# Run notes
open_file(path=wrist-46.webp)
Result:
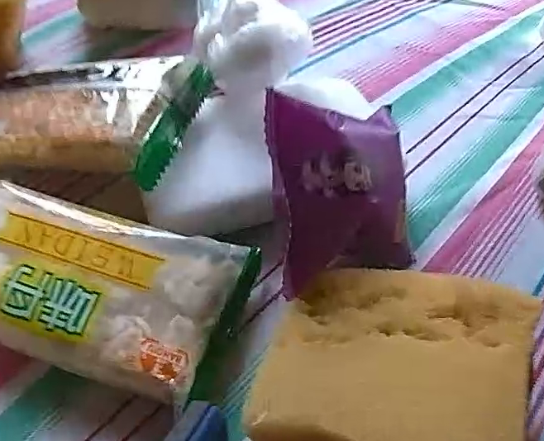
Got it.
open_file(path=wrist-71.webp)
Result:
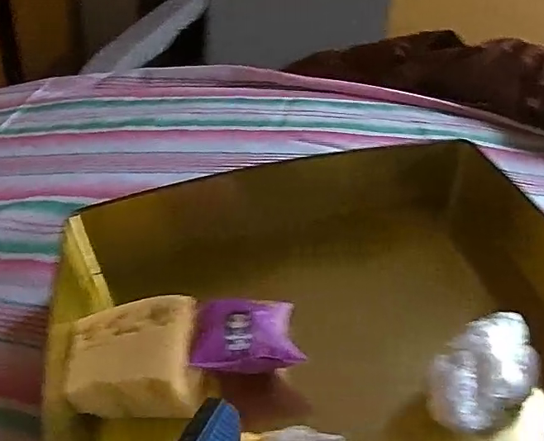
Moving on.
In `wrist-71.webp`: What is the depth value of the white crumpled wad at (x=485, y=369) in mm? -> ~214 millimetres
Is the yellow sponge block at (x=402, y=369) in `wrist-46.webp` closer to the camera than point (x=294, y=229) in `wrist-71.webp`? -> yes
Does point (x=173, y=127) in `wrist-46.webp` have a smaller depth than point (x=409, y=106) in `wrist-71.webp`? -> yes
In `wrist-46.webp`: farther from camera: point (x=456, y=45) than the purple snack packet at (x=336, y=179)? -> yes
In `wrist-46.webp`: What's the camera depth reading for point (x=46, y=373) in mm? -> ~136 millimetres
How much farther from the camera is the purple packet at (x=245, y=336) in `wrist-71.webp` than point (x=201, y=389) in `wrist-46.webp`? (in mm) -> 105 millimetres
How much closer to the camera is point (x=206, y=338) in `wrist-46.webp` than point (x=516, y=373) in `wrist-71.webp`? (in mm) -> 73 millimetres
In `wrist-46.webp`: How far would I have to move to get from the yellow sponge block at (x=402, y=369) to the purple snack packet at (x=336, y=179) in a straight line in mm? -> ~58 millimetres
